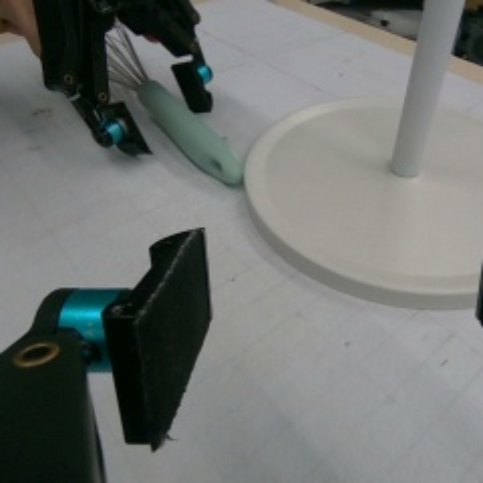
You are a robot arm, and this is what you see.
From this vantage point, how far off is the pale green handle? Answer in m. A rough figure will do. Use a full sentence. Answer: The depth of the pale green handle is 0.29m.
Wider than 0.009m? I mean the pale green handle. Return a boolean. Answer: true
